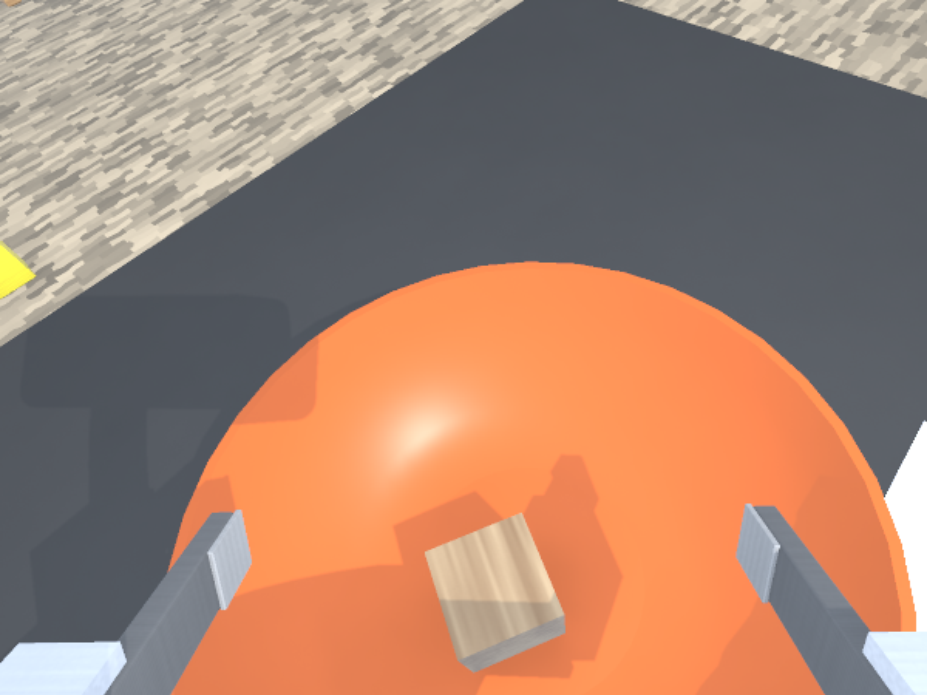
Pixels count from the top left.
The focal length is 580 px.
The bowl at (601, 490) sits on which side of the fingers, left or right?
Right.

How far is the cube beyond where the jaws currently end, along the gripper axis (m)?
Around 0.019 meters.

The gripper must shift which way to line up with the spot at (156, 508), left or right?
Left.

